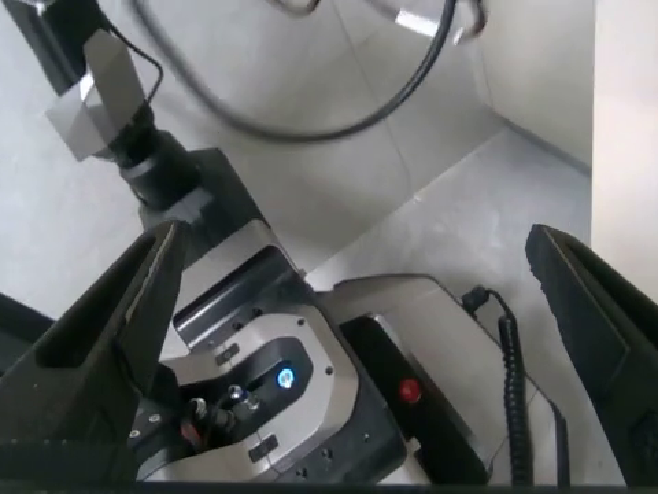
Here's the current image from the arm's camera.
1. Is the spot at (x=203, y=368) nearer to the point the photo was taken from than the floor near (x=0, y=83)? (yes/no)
Yes.
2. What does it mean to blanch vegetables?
Boil briefly, then chill in ice water.
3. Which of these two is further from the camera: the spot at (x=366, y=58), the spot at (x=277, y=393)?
Depth comparison of the spot at (x=366, y=58) and the spot at (x=277, y=393): the farther is the spot at (x=366, y=58).
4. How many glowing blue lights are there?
Just one.
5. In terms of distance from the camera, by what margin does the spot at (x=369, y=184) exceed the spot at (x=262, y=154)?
Seen from the camera, the spot at (x=369, y=184) lies further off than the spot at (x=262, y=154) by about 0.150 m.
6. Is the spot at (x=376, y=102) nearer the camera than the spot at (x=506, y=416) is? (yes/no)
No.
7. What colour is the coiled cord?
The coiled cord is black.
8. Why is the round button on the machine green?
There is no green button; the round button on the machine is red.
